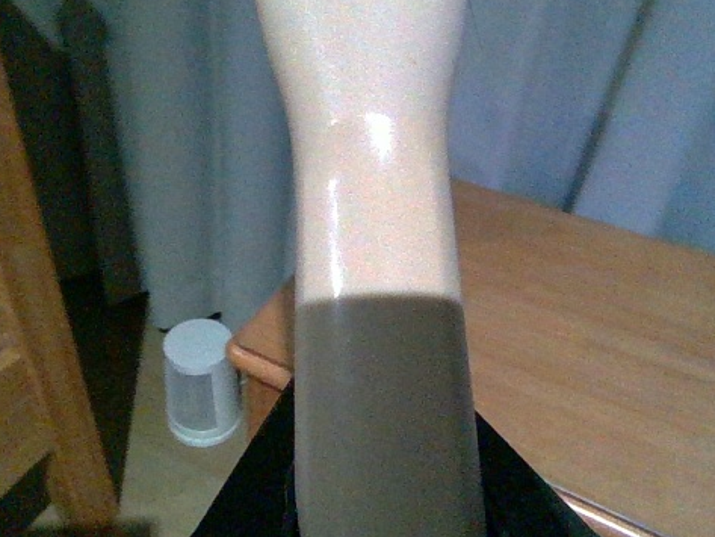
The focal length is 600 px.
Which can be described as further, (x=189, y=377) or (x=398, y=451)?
(x=189, y=377)

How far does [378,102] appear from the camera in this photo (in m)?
0.09

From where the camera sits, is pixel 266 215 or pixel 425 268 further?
pixel 266 215

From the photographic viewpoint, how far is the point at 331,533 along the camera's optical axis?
69mm

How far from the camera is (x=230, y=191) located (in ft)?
2.84

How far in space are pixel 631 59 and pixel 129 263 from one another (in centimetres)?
76.5

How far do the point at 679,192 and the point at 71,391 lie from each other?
2.145ft

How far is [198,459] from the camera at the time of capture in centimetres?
77.0

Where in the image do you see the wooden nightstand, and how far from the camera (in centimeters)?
(649, 347), 52.4 centimeters

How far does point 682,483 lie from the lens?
42.0 cm

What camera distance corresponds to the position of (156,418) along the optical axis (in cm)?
80.4

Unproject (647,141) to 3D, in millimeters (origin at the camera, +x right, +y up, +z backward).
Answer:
(297, 131, -635)

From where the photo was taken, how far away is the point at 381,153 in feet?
0.28

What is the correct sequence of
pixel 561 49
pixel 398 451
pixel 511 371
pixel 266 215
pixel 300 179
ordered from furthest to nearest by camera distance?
pixel 266 215 > pixel 561 49 > pixel 511 371 > pixel 300 179 > pixel 398 451

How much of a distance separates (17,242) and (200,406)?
1.162 ft

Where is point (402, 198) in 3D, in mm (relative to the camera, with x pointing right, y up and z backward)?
(6, 10, -85)

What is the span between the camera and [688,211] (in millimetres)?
673

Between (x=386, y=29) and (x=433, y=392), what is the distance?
0.175 ft
